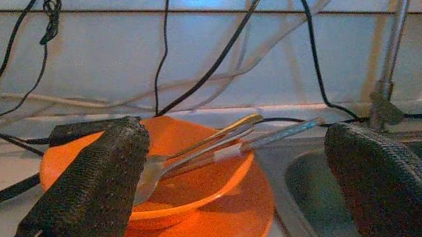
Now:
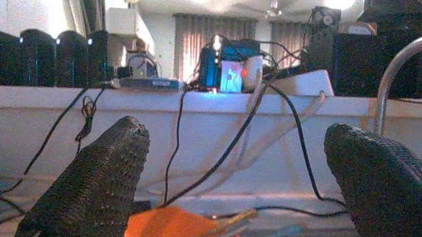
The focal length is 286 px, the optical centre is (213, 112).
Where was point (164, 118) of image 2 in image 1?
[147, 19]
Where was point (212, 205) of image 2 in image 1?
[209, 119]
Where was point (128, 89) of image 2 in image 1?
out of view
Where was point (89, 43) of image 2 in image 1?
out of view
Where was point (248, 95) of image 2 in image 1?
out of view
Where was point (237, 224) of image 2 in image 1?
[240, 129]
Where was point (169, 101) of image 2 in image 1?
out of view
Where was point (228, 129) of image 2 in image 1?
[224, 30]
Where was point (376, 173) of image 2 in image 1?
on the gripper
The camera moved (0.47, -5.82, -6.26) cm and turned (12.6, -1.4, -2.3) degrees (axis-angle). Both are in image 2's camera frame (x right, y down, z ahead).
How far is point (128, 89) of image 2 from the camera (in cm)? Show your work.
Match in image 1: out of view, so can't triangulate
Depth by eye ~ 46.6 cm
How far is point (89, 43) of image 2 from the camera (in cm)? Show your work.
Match in image 1: out of view, so can't triangulate
Depth by eye ~ 53.1 cm
